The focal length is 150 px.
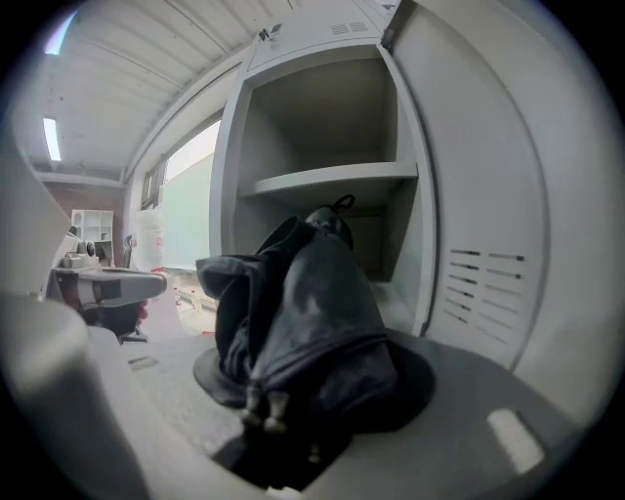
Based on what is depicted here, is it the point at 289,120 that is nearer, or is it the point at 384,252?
the point at 289,120

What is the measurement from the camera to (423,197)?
0.12m

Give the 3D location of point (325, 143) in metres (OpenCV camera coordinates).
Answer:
(0.043, -0.353, 0.424)

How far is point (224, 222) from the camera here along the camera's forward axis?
0.624 feet

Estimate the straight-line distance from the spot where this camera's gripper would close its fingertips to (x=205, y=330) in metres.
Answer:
1.33

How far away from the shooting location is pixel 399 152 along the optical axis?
0.22 m

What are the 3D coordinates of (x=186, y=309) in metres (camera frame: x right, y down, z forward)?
(-1.284, 0.603, 1.166)

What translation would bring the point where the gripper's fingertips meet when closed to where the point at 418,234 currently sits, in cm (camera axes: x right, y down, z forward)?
(14.9, -7.3, 6.6)

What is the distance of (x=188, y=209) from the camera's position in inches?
52.04

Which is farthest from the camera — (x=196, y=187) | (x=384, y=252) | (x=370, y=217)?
(x=196, y=187)

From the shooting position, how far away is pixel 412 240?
0.641 feet

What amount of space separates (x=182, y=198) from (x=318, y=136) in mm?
1879

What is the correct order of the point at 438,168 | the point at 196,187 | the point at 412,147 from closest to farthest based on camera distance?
the point at 438,168 < the point at 412,147 < the point at 196,187

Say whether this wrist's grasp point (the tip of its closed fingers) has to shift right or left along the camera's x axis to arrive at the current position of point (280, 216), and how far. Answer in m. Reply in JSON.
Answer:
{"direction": "left", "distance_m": 0.065}

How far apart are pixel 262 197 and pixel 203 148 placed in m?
1.84

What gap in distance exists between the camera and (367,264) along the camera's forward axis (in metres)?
0.52

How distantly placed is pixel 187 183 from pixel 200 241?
0.80 meters

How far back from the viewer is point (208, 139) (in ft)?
4.04

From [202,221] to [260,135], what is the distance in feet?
4.61

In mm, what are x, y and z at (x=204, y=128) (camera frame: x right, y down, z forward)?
(-1309, -1474, 1241)

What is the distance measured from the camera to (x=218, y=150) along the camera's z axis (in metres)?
0.18

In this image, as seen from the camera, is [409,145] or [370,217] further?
[370,217]

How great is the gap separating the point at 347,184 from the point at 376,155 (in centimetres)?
39.9

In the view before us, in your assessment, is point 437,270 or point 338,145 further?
point 338,145

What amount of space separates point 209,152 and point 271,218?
1680mm

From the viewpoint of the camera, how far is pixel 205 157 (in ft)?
4.05

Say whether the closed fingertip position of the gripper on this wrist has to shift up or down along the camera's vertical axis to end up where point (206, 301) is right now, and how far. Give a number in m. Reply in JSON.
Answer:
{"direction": "down", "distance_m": 0.483}
